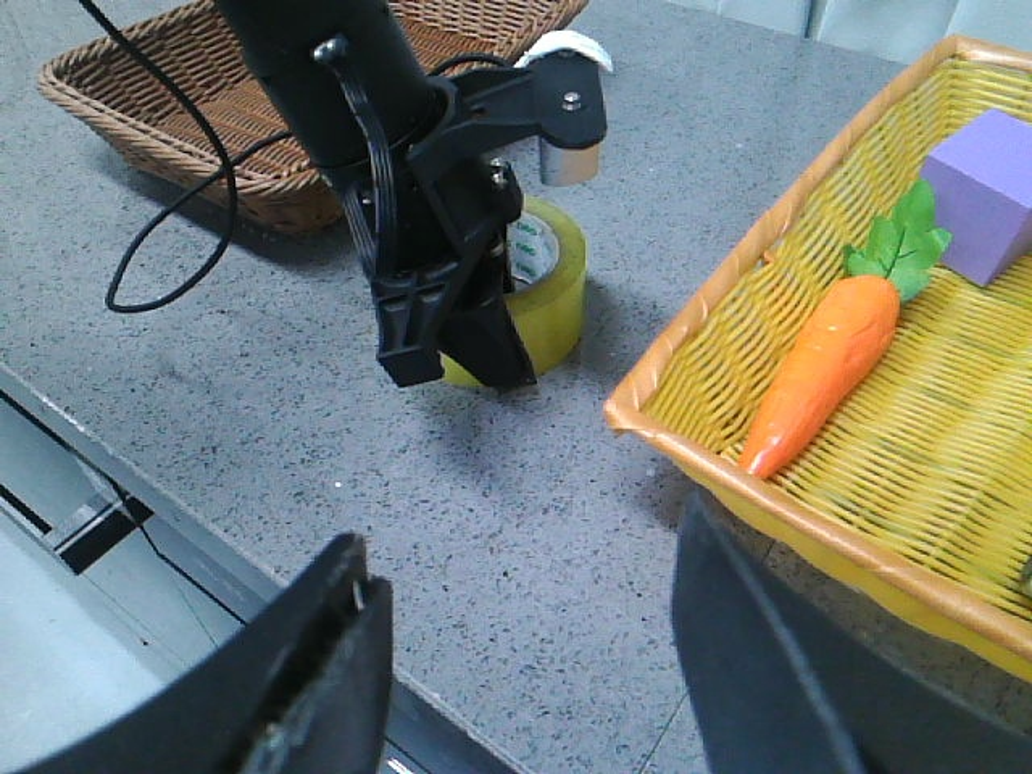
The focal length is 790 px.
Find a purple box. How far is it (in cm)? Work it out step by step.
Location: (984, 170)
Edges: (976, 118), (976, 282)
Span in the image = 282 - 118 = 164 px
Actual span ≈ 8.9 cm
Distance = focal length × actual span / span in the image = 790 × 8.9 / 164 = 42.9 cm
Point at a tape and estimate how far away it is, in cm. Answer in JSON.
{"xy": [557, 297], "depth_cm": 38.6}
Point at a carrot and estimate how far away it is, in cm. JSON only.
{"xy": [823, 363], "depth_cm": 36.9}
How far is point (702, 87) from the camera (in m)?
0.634
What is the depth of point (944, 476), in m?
0.360
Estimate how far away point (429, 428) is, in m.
0.395
